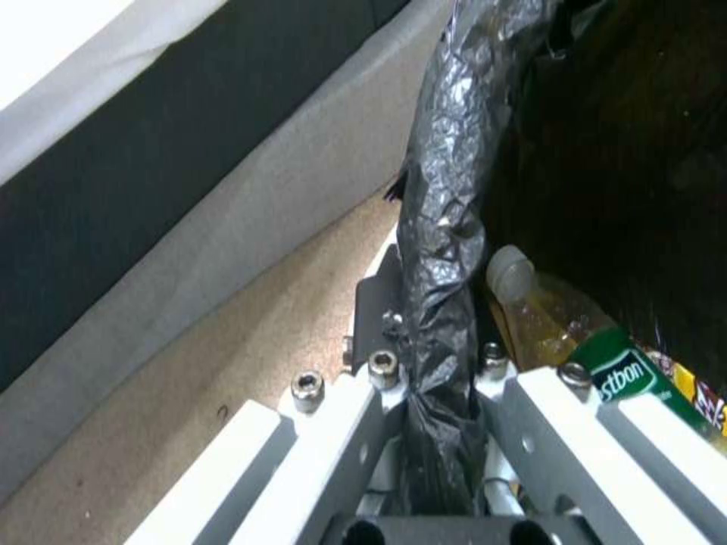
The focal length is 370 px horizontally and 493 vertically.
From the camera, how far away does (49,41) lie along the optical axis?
23.5cm

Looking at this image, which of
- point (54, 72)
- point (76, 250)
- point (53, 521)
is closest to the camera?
point (54, 72)

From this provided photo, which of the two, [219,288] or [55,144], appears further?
[219,288]

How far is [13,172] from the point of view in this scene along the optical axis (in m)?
0.281

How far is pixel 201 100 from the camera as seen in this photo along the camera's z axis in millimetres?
372

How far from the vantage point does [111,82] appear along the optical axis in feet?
0.995

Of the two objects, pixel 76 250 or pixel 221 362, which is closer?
pixel 76 250

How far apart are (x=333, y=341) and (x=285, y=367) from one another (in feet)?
0.241

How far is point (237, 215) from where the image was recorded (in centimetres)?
49.6

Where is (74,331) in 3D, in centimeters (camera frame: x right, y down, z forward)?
(-34.8, 4.9, 43.5)

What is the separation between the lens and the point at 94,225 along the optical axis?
1.146 feet

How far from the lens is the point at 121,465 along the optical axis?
19.44 inches

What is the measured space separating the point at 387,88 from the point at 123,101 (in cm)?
32.9

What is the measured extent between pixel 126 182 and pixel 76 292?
0.102m

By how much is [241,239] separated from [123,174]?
0.608 feet

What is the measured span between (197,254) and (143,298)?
3.18 inches

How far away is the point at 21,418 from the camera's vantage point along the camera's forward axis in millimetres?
446

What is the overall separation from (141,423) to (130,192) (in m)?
0.278

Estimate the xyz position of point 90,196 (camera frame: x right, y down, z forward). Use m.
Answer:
(-0.253, -0.056, 0.335)

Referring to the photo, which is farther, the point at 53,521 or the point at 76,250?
the point at 53,521

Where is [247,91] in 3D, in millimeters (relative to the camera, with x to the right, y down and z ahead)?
(-129, -155, 404)

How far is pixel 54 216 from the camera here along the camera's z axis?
32.0 cm

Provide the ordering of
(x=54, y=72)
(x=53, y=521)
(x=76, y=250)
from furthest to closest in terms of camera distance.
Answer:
(x=53, y=521)
(x=76, y=250)
(x=54, y=72)
